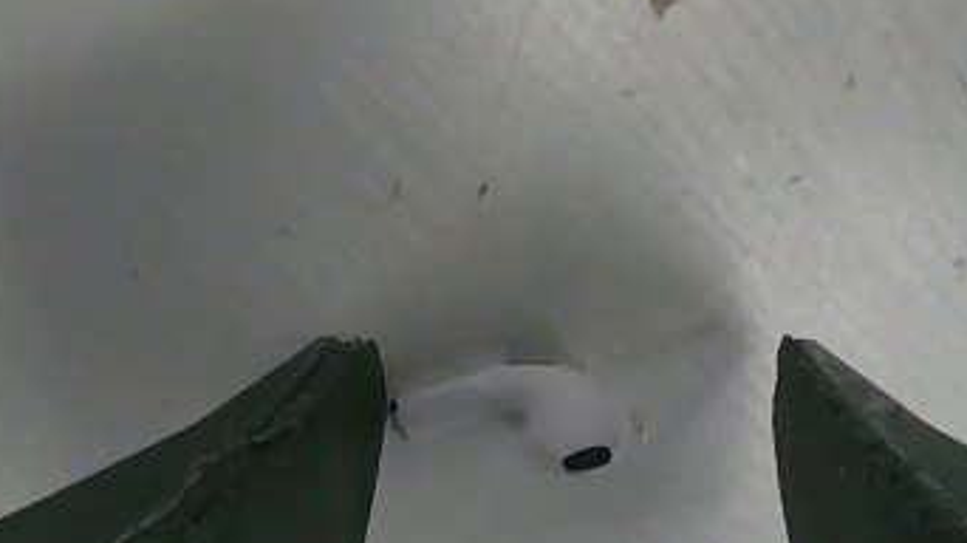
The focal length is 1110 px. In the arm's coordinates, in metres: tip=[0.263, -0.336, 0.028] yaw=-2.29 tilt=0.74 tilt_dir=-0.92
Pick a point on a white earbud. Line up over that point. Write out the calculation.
White earbud: pixel (578, 422)
Going straight down, the gripper lands at: (560, 346)
Error right in the image ≈ 0.002 m
Error up in the image ≈ -0.011 m
Image right, in the arm's axes = (cos(yaw), sin(yaw)) = (cos(-2.29), sin(-2.29)) = (-0.659, -0.752)
Image up, in the arm's axes = (-sin(yaw), cos(yaw)) = (0.752, -0.659)
Move = error right * image right + error up * image up = 0.002 * (-0.659, -0.752) + (-0.011) * (0.752, -0.659) = (-0.010, 0.006) m
Goal = tip + move = (0.263, -0.336) + (-0.010, 0.006) = (0.253, -0.330) m
Length of the move = sqrt((-0.010)^2 + 0.006^2) = 0.012 m
Lined up before moving (within 0.02 m)? 0.012 < 0.02, so yes
